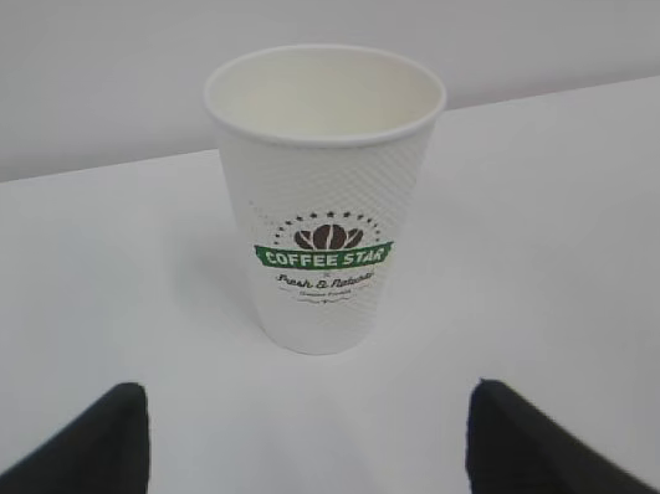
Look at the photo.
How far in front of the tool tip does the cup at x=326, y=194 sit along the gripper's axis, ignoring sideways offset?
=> 11.7 centimeters from the fingertips.
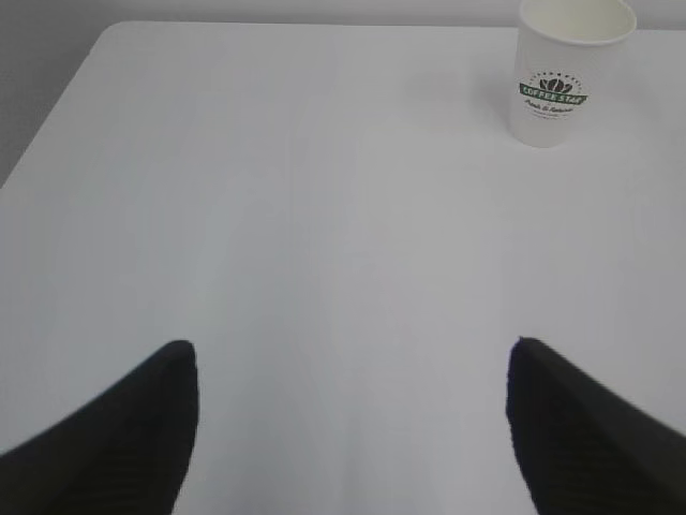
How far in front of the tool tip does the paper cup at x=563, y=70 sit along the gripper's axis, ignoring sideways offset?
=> 35.7 centimeters from the fingertips.
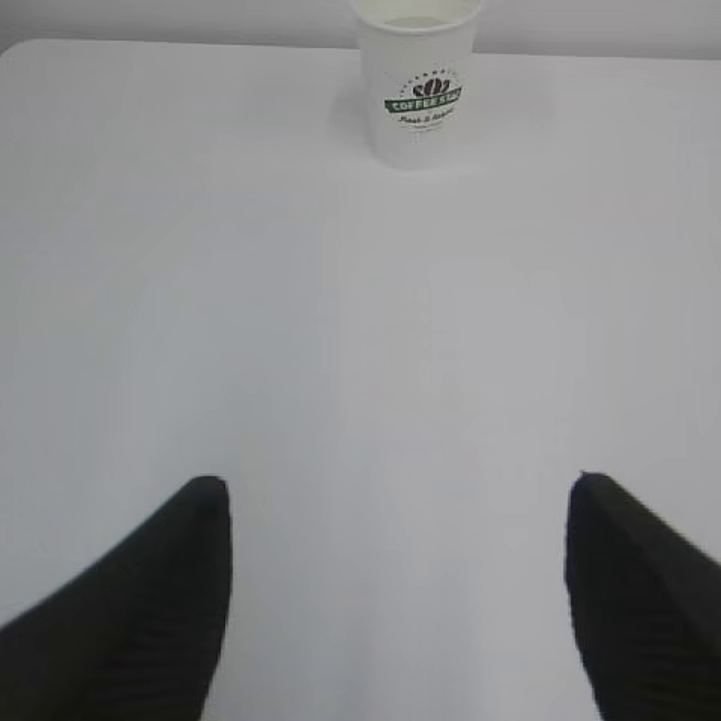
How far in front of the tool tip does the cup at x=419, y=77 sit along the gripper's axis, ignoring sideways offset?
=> 39.7 centimeters from the fingertips.
